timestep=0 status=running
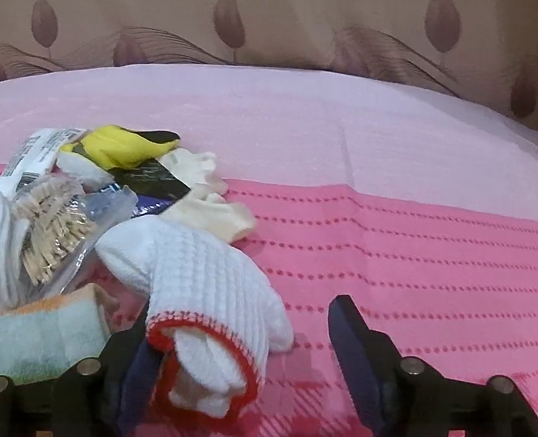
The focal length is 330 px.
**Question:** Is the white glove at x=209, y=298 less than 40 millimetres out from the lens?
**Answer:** Nope

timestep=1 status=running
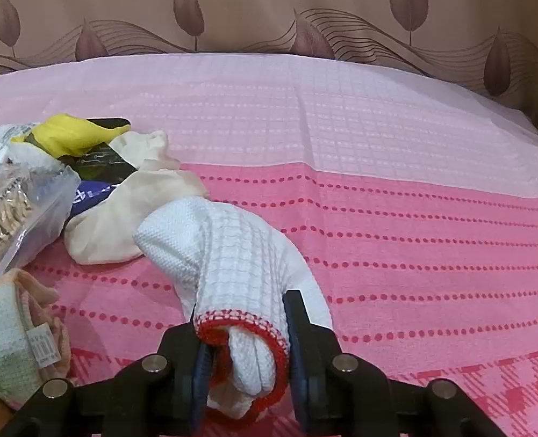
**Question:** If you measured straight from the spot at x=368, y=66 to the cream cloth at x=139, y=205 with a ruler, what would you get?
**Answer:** 327 millimetres

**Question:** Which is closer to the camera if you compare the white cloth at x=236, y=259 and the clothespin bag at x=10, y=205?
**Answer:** The white cloth

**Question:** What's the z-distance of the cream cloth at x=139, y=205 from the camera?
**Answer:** 164 millimetres

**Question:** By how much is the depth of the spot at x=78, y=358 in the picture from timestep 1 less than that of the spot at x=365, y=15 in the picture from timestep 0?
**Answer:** 179 millimetres

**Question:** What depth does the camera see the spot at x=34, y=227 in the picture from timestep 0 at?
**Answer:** 136 millimetres

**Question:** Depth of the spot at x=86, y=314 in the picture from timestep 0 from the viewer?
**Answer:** 97 millimetres

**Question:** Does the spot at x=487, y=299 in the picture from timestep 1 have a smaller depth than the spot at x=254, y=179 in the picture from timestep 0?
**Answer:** Yep

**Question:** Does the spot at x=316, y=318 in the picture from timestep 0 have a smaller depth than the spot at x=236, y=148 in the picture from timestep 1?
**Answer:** Yep

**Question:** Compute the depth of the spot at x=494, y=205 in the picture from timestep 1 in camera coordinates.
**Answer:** 217 millimetres

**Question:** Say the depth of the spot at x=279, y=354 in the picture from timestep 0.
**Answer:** 142 millimetres

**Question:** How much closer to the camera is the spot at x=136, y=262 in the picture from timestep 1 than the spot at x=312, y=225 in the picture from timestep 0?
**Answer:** 41 millimetres

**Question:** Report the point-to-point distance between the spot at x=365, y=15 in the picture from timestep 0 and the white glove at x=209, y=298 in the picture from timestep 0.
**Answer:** 341 millimetres

